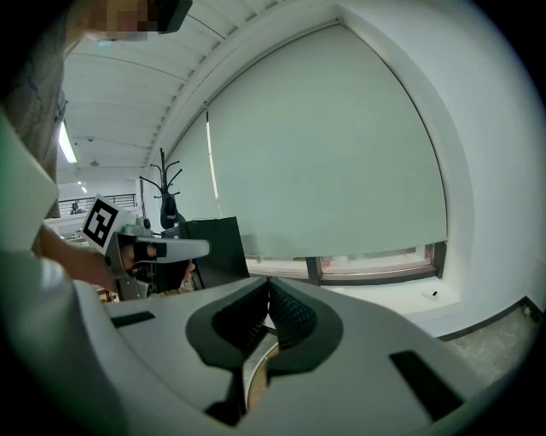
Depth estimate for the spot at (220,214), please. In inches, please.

Close to 51 in.

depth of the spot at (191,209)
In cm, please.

That's 165 cm.

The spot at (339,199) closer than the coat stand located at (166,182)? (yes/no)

Yes

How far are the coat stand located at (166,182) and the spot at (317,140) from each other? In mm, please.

About 1225 mm, straight-line.

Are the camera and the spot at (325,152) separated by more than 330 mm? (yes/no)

Yes

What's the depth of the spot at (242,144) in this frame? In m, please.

The spot at (242,144) sits about 1.03 m away.

